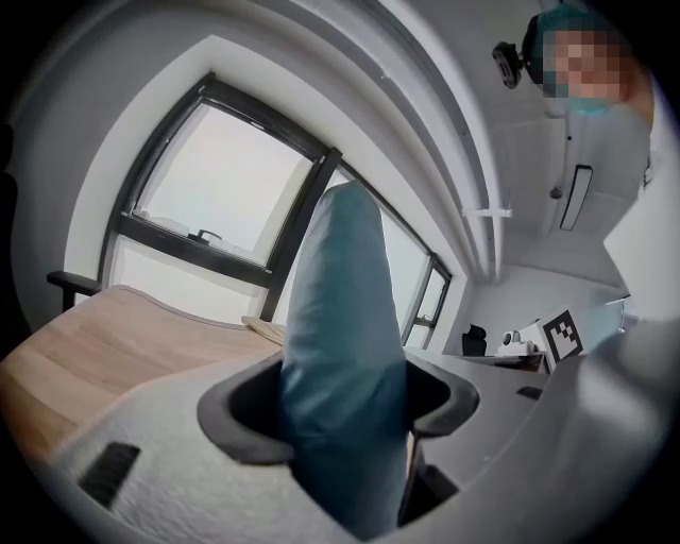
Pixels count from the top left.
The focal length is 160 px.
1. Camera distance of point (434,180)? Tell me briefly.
Close to 109.4cm.
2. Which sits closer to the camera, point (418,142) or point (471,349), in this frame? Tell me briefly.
Point (418,142) is in front.
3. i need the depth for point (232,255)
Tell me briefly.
Roughly 74.9cm.
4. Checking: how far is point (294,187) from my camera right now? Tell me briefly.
Somewhere near 89.2cm.
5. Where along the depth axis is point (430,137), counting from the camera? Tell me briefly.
Depth: 74.5cm.
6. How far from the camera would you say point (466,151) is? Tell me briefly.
72.7cm from the camera.
